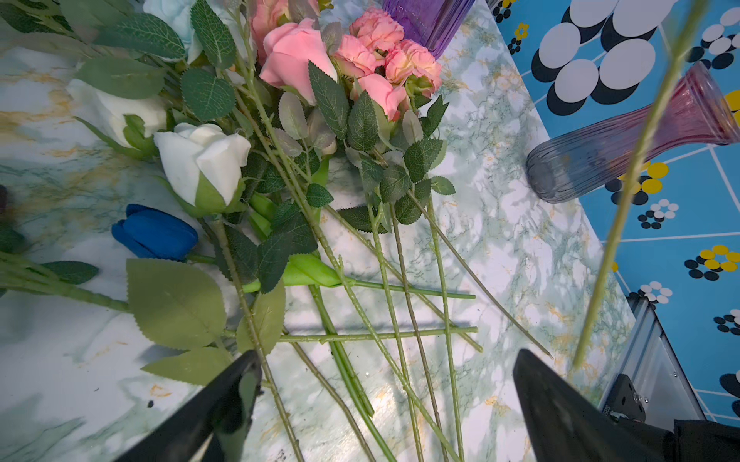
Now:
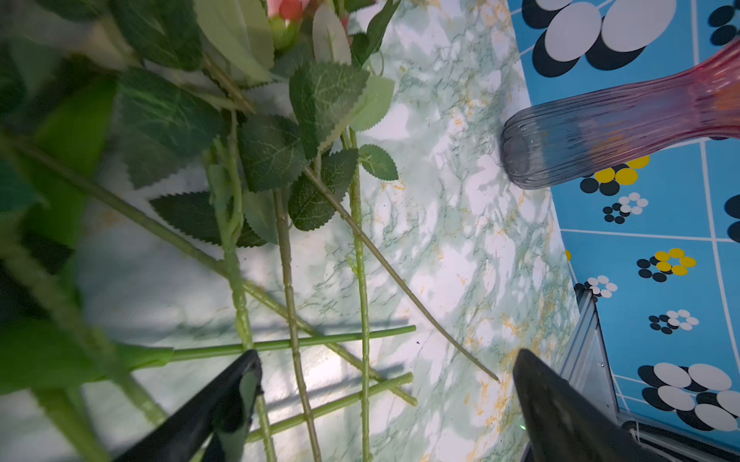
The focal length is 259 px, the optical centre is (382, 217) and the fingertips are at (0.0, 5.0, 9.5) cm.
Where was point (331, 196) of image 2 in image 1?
[419, 205]
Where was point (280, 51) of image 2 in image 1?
[391, 136]
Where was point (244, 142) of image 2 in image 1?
[383, 178]
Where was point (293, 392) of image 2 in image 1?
[407, 319]
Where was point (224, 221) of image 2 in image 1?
[373, 217]
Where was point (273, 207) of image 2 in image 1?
[389, 212]
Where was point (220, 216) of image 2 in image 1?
[371, 215]
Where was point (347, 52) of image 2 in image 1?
[421, 130]
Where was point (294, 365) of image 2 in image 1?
[407, 304]
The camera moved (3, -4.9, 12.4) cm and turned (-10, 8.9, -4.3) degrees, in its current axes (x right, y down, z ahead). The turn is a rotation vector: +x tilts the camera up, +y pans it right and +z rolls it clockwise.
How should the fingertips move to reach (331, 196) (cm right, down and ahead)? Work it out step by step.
In image 1: (419, 205)
Lens distortion: small
Corrected for the turn = (419, 205) rotated by (10, -8.9, 4.3) degrees = (381, 161)
Disparity in x = 381 - 331 = 50 px
Pixels from centre = 381 - 382 = -1 px
Depth = (focal length * move right - pixels from centre * move ahead) / disparity = (259 * 3 - (-1) * 12.4) / 50 = (777 - (-12.4)) / 50 = 789.4 / 50 = 15.8 cm
Right of the camera = (x - centre x) * depth / focal length = (331 - 382) * 15.8 / 259 = -3.1 cm
Down from the camera = (y - centre y) * depth / focal length = (196 - 217) * 15.8 / 259 = -1.3 cm
From the fingertips = (right, down, depth) - fingertips = (-3.1, -1.3, 15.8) - (0.0, 5.0, 9.5) = (-3.1, -6.3, 6.3) cm
Between the fingers? no
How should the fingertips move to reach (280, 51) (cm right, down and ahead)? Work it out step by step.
In image 1: (391, 136)
Lens distortion: small
Corrected for the turn = (391, 136) rotated by (10, -8.9, 4.3) degrees = (358, 82)
Disparity in x = 358 - 280 = 78 px
Pixels from centre = 358 - 382 = -24 px
Depth = (focal length * move right - pixels from centre * move ahead) / disparity = (259 * 3 - (-24) * 12.4) / 78 = (777 - (-297.6)) / 78 = 1074.6 / 78 = 13.8 cm
Right of the camera ~ -5.4 cm
Down from the camera ~ -8.3 cm
From the fingertips = (right, down, depth) - fingertips = (-5.4, -8.3, 13.8) - (0.0, 5.0, 9.5) = (-5.4, -13.3, 4.3) cm
Between the fingers? no
